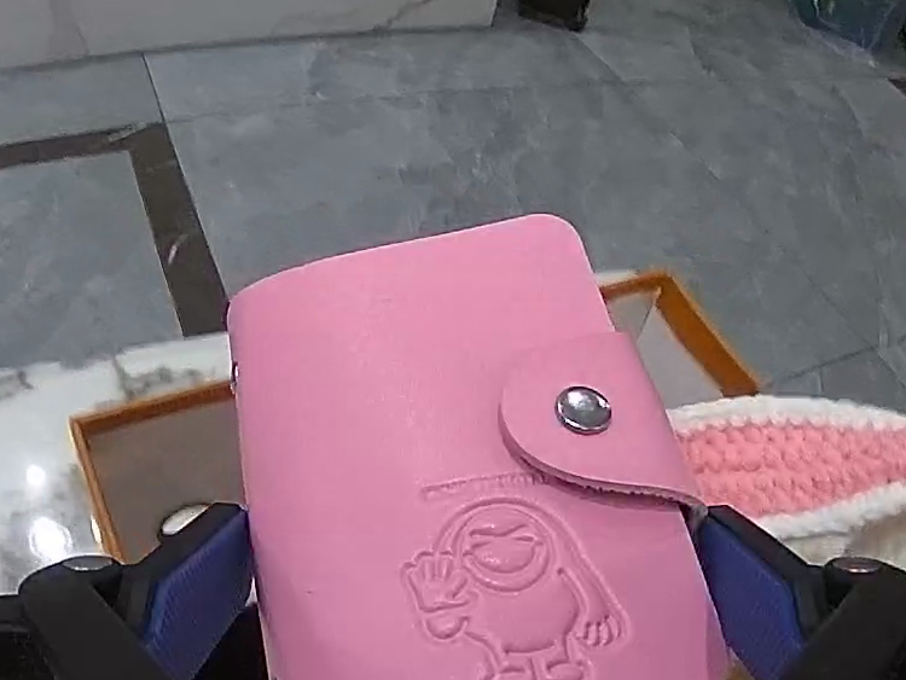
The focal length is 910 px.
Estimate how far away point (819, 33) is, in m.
1.964
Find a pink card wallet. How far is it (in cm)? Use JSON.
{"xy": [469, 483], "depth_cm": 13.8}
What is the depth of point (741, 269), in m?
1.226
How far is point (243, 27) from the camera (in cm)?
135.3
